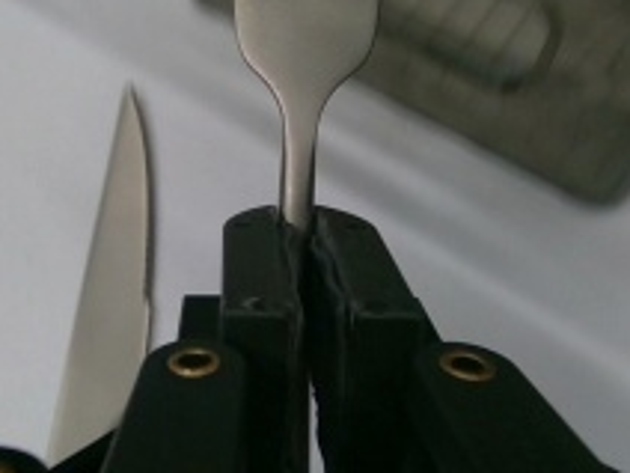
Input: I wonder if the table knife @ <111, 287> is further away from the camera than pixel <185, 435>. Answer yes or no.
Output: Yes.
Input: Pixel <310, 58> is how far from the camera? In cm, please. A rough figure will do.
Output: 10 centimeters.
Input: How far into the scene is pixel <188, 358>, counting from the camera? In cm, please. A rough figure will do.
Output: 7 centimeters.
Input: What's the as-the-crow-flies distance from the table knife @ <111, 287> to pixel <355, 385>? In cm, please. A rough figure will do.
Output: 11 centimeters.
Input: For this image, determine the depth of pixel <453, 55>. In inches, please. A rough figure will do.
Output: 6 inches.
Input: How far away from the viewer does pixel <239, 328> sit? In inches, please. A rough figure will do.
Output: 3 inches.
